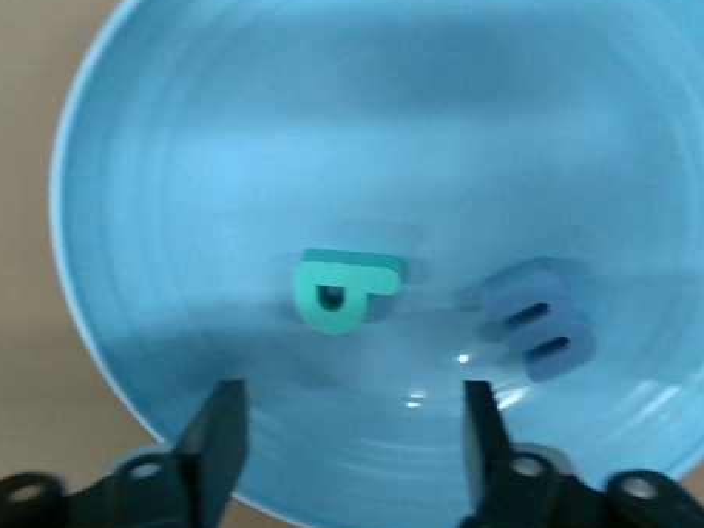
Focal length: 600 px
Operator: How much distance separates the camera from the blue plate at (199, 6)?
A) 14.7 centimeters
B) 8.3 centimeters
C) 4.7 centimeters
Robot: A)
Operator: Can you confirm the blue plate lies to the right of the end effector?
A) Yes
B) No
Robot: B)
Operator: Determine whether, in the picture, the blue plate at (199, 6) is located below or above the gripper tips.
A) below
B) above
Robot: B)
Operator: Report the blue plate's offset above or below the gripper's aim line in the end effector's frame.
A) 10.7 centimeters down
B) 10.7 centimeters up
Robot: B)
